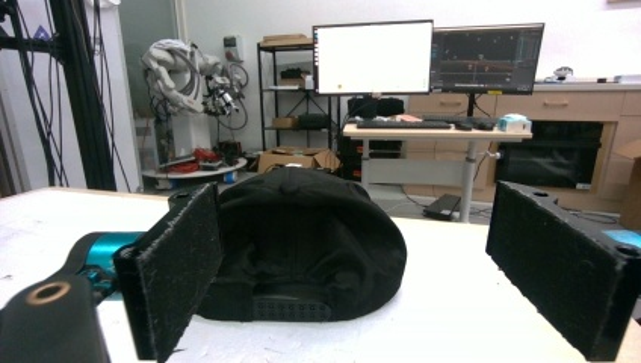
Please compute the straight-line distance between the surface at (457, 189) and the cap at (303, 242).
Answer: 2.612 m
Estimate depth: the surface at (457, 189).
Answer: 2.656 m
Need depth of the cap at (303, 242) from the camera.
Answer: 0.298 m
